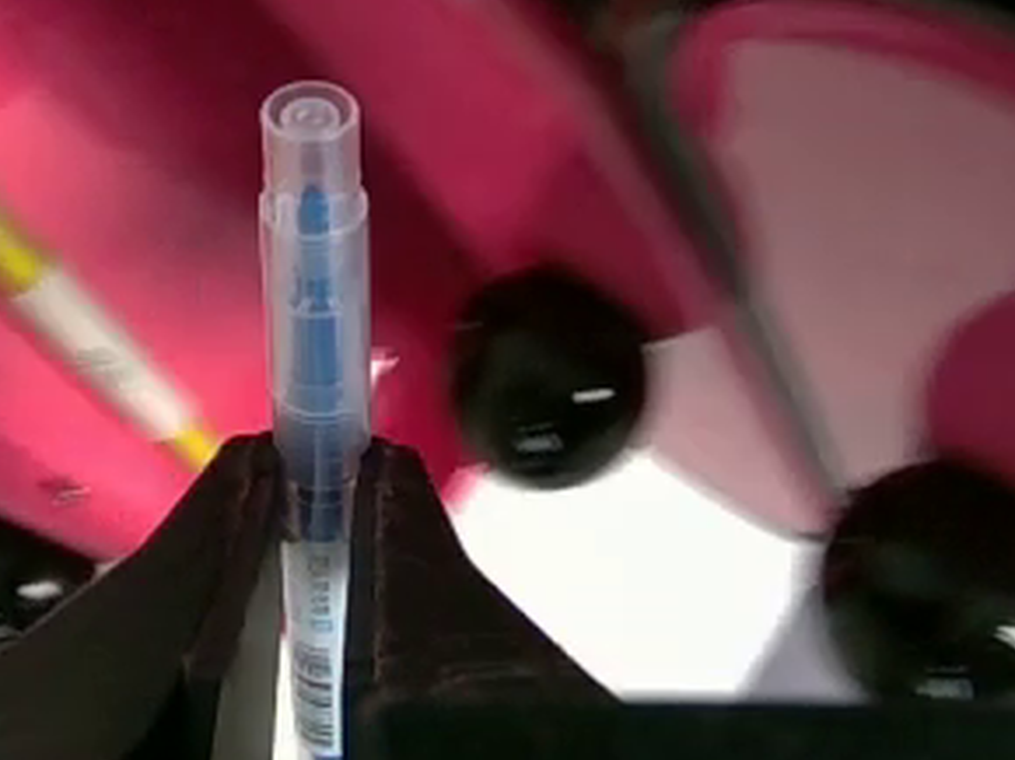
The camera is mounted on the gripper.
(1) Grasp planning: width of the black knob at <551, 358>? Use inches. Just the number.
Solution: 1.0
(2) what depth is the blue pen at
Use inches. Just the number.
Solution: 4.8
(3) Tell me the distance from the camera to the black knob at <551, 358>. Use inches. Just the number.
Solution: 7.1
